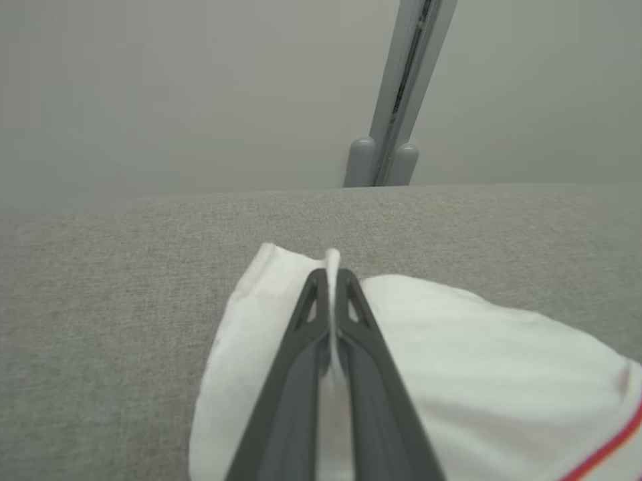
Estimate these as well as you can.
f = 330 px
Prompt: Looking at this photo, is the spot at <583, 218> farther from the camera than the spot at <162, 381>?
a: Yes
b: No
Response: a

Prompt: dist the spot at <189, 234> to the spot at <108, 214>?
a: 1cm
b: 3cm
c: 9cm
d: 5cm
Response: d

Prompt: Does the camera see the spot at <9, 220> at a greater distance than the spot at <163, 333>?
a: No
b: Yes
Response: b

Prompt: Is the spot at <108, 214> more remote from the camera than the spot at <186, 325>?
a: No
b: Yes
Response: b

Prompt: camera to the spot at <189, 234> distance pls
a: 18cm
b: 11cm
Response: a

